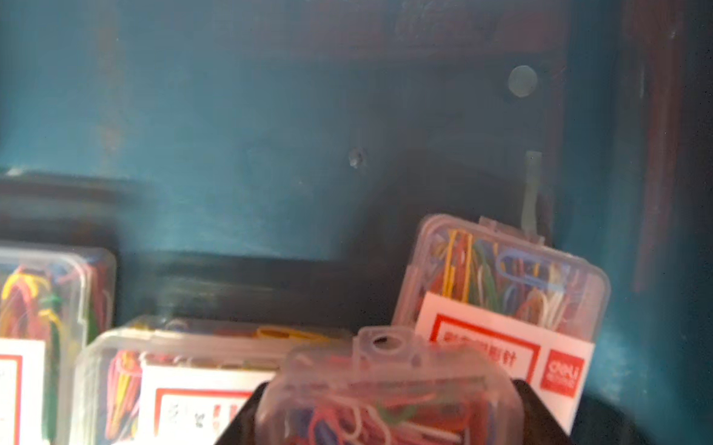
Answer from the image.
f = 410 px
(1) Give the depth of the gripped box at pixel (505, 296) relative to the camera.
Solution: 10.8 centimeters.
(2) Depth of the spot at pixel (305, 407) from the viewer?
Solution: 7.1 centimeters.
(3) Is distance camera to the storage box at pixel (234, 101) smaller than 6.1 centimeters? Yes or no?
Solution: No.
